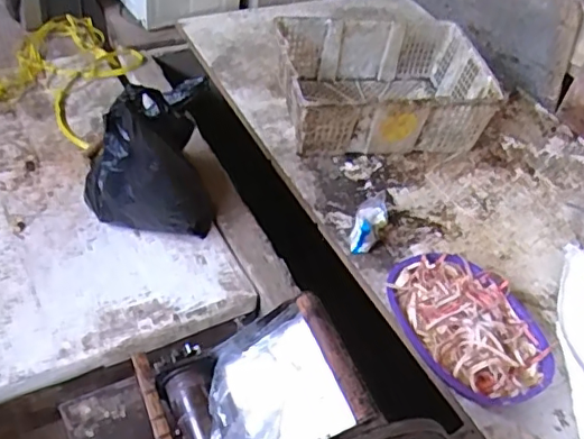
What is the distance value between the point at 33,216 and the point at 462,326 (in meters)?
0.83

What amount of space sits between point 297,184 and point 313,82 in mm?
406

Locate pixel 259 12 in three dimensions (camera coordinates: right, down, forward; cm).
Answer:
(-9.8, -62.0, 190.1)

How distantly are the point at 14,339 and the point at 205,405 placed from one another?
0.47 metres

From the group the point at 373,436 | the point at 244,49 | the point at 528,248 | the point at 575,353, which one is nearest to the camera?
the point at 373,436

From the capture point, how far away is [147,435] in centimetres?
92.6

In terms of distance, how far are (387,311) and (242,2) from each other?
109.8cm

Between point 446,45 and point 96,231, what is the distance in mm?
1009

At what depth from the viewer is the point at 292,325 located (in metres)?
0.79

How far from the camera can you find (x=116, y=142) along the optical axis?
1.12 meters

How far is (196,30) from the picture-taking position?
5.790 feet

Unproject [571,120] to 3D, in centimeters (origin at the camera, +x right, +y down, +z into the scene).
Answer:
(72.8, -25.7, 165.5)

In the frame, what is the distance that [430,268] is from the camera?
111.5 cm

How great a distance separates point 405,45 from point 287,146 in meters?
0.47

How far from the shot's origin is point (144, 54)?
1.66 m

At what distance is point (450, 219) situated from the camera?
1.33 meters

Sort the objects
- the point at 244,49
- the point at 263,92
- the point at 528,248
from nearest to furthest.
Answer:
the point at 528,248
the point at 263,92
the point at 244,49

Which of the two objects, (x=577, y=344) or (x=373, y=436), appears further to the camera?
(x=577, y=344)

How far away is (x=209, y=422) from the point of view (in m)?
0.69

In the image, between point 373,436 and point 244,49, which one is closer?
point 373,436

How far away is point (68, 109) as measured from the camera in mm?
1482

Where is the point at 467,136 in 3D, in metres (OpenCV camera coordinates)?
(0.413, -0.195, 1.487)

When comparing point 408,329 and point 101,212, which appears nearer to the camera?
point 408,329
